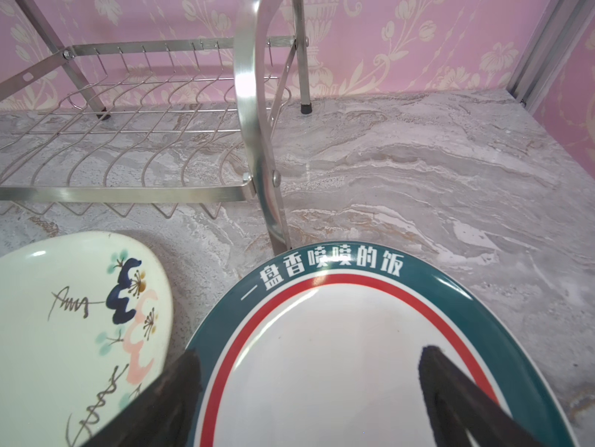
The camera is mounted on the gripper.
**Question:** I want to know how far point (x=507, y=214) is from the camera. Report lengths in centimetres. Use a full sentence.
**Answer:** In camera coordinates, point (x=507, y=214) has a depth of 21.6 cm.

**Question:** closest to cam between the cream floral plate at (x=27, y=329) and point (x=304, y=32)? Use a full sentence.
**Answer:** Between the cream floral plate at (x=27, y=329) and point (x=304, y=32), the one closer to the camera is the cream floral plate at (x=27, y=329).

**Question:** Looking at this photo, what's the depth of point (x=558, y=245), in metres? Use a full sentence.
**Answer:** The camera sees point (x=558, y=245) at a depth of 0.193 m.

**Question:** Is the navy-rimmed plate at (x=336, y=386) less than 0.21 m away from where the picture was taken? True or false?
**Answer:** true

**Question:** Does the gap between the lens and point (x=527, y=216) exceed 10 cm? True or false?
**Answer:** true

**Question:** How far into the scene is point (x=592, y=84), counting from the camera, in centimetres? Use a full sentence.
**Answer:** In camera coordinates, point (x=592, y=84) has a depth of 28.3 cm.

